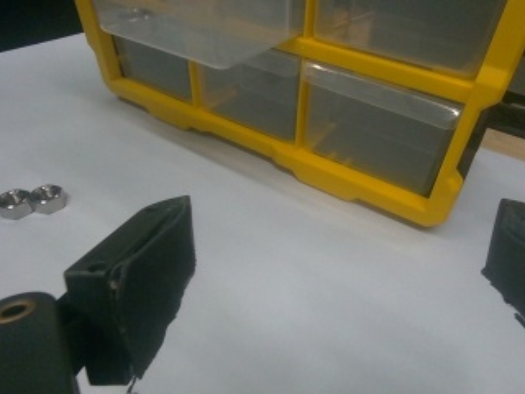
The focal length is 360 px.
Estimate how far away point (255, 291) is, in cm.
23.3
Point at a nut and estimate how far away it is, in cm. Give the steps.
Position in the image: (13, 209)
Opposite edges: (10, 190), (16, 219)
Span in pixels = √((16 − 10)² + (219 − 190)²) = 30 px
Physical span ≈ 2.3 cm
Distance = focal length × physical span / span in pixels = 360 × 2.3 / 30 = 27.6 cm
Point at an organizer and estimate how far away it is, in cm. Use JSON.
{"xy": [350, 86], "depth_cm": 25.1}
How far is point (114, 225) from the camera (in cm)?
26.7
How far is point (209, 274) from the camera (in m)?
0.241
